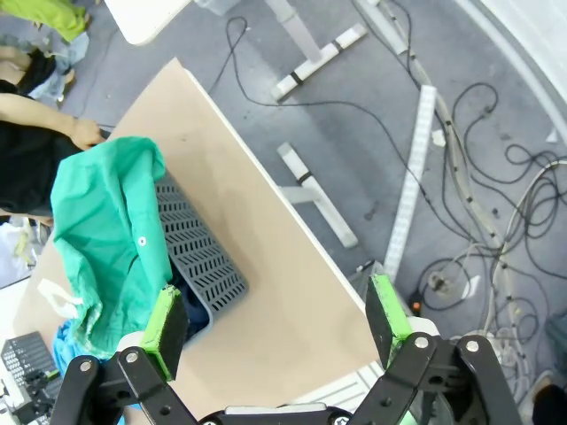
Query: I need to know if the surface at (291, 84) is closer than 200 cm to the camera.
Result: Yes
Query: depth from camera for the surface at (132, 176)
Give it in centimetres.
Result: 37.5 cm
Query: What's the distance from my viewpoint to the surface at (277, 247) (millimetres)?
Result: 467 mm
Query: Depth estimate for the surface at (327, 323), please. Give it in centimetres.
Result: 45.4 cm
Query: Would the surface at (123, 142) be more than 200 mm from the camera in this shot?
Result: Yes
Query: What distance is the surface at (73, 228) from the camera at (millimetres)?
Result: 421 mm
